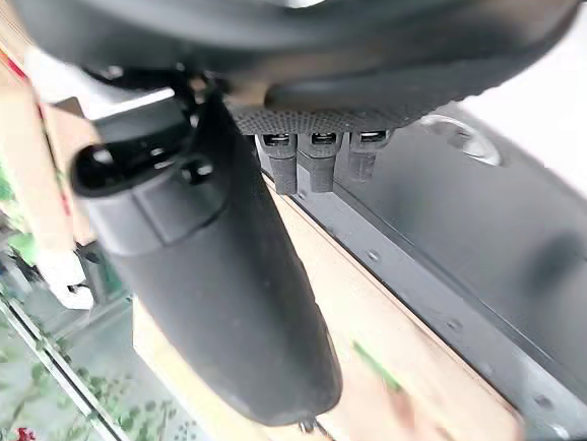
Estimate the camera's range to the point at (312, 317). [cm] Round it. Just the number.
9
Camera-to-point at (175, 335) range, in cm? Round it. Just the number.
7
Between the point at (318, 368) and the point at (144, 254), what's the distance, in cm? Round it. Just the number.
6
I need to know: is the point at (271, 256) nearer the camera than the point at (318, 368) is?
Yes.
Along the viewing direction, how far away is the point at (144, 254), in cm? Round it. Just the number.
6
